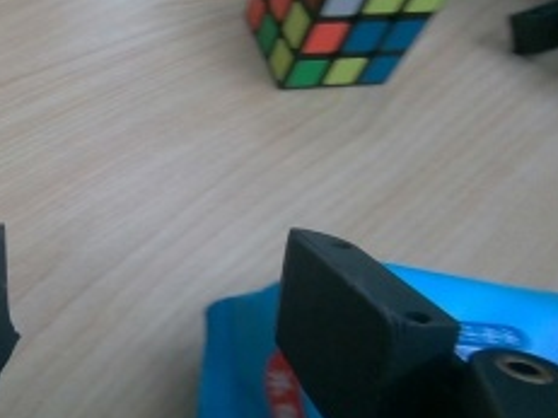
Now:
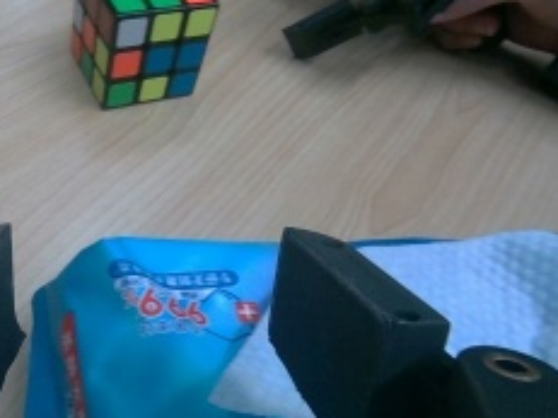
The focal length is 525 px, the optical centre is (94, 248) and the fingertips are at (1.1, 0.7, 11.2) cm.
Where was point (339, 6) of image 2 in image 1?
out of view
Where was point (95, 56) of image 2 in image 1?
[284, 24]
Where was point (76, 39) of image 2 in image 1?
[256, 2]
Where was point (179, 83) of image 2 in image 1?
[377, 67]
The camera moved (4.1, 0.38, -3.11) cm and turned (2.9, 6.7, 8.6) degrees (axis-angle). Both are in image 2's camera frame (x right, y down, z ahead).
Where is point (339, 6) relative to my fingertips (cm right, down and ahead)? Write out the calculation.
Match in image 1: out of view, so can't triangulate
Estimated depth ≈ 29.7 cm
Right of the camera ≈ 14.0 cm
Down from the camera ≈ -13.9 cm
Offset = (right, down, depth) − fingertips = (14.0, -13.9, 29.7) − (1.1, 0.7, 11.2) = (12.9, -14.6, 18.5) cm
Between the fingers? no
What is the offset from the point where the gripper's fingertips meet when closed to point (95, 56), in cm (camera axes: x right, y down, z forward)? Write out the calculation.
Match in image 1: (284, 24)
Lens distortion: small
With the camera's turn undone = (284, 24) rotated by (-2.9, -6.7, -8.6) degrees = (183, 41)
Disparity in x = 183 − 95 = 88 px
Pixels from centre = 183 − 94 = 89 px
Depth = (focal length × move right − pixels from centre × move ahead) ÷ disparity = (525 × 4.1 − 89 × (-3.11)) ÷ 88 = (2152.5 − (-276.79)) ÷ 88 = 2429.29 ÷ 88 = 27.6 cm
Right of the camera = (x − centre x) × depth ÷ focal length = (95 − 94) × 27.6 ÷ 525 = 0.1 cm
Down from the camera = (y − centre y) × depth ÷ focal length = (56 − 248) × 27.6 ÷ 525 = -10.1 cm
Offset = (right, down, depth) − fingertips = (0.1, -10.1, 27.6) − (1.1, 0.7, 11.2) = (-1.0, -10.8, 16.4) cm
Between the fingers? no
